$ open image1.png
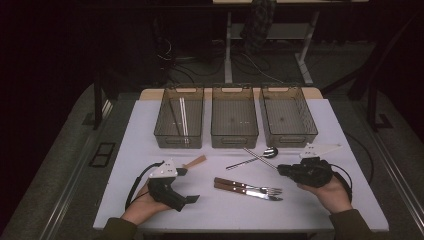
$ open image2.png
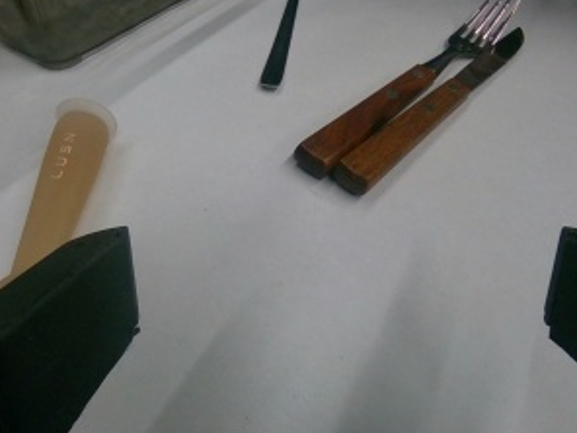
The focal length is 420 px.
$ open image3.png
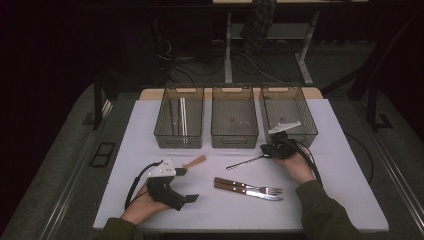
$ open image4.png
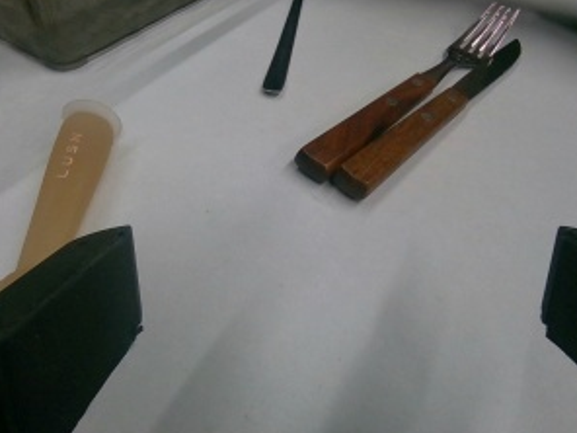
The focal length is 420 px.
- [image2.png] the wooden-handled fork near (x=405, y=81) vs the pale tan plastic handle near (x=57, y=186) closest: the pale tan plastic handle
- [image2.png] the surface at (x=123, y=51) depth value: 8.1 inches
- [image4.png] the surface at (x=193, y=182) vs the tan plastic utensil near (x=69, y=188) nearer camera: the tan plastic utensil near (x=69, y=188)
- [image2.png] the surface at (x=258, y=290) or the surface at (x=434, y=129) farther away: the surface at (x=434, y=129)
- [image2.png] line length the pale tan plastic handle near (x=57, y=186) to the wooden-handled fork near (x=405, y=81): 6.3 inches
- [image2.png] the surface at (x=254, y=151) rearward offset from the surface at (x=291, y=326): 1.7 inches
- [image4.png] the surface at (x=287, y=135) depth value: 7.5 inches
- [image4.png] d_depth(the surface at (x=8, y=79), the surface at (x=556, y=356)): 1.8 inches
